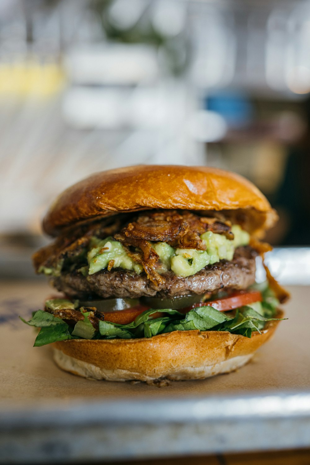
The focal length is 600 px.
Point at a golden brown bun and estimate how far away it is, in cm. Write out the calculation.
Pixel: (160, 195)
Edges: (54, 202), (262, 195)
Size in pixels = √((262 − 54)² + (202 − 195)²) = 208 px
Physical size ≈ 10.0 cm
Depth = focal length × physical size / size in pixels = 600 × 10.0 / 208 = 28.8 cm
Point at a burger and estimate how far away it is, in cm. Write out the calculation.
Pixel: (157, 275)
Edges: (25, 321), (270, 247)
Size in pixels = √((270 − 25)² + (321 − 247)²) = 256 px
Physical size ≈ 12.3 cm
Depth = focal length × physical size / size in pixels = 600 × 12.3 / 256 = 28.8 cm
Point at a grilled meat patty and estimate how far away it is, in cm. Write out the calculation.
Pixel: (168, 285)
Edges: (54, 286), (254, 272)
Size in pixels = √((254 − 54)² + (286 − 272)²) = 200 px
Physical size ≈ 9.7 cm
Depth = focal length × physical size / size in pixels = 600 × 9.7 / 200 = 29.1 cm
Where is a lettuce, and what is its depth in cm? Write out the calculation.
Pixel: (162, 323)
Edges: (24, 321), (275, 312)
Size in pixels = √((275 − 24)² + (321 − 312)²) = 251 px
Physical size ≈ 11.9 cm
Depth = focal length × physical size / size in pixels = 600 × 11.9 / 251 = 28.4 cm
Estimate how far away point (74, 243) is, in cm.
30.4
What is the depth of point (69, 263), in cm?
31.6
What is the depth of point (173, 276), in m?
0.281
